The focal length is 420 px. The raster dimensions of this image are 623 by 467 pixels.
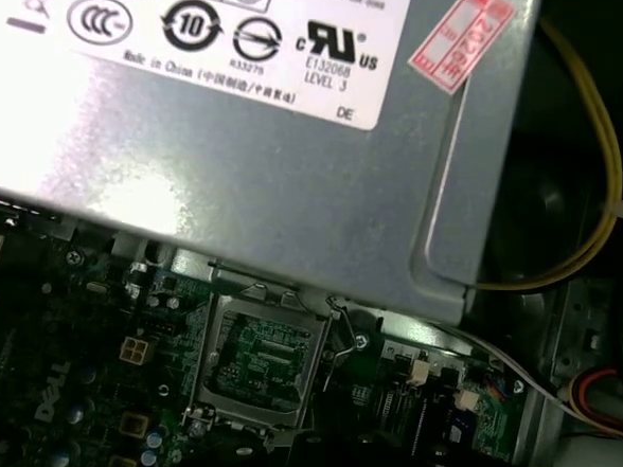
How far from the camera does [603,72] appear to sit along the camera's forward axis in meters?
0.15

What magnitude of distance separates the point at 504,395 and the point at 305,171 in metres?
0.18

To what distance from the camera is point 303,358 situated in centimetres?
18.5

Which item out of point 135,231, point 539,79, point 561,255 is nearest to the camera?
point 135,231

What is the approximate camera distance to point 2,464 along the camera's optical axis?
0.17 meters

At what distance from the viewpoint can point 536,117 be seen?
183 mm

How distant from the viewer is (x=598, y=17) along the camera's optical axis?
0.410ft

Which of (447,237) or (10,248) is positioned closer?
(447,237)

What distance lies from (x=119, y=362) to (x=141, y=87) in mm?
164

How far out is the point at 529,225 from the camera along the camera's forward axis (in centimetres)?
20.9

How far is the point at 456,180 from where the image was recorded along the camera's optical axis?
51mm

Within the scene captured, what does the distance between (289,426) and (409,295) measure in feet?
0.50

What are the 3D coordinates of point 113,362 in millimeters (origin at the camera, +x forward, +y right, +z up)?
(182, -87, -57)

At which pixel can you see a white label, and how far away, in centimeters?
(277, 75), 5.2 centimeters

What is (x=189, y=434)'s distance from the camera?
0.18 m

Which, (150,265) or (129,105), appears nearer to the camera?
(129,105)

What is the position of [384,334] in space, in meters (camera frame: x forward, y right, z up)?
(0.191, 0.033, -0.046)

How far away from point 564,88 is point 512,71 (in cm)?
13.6
